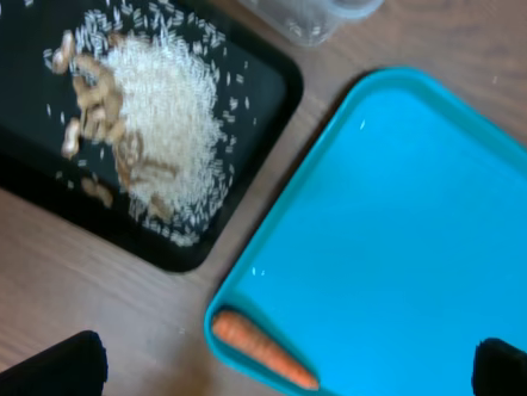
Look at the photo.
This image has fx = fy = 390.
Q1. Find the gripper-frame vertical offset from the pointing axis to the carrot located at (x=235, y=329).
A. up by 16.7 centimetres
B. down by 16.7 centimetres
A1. B

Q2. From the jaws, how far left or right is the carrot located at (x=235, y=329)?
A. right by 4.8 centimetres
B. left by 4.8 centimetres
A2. B

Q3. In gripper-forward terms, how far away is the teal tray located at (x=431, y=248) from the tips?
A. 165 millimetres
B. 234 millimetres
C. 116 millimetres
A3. B

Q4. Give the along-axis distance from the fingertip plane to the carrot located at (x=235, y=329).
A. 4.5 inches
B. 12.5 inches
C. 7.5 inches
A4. C

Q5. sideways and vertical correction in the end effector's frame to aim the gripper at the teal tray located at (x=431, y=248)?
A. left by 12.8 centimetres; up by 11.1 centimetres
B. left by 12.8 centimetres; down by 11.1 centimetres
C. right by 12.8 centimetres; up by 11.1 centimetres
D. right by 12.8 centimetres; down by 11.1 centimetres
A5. D

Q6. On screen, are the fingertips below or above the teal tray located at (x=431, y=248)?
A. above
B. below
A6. B

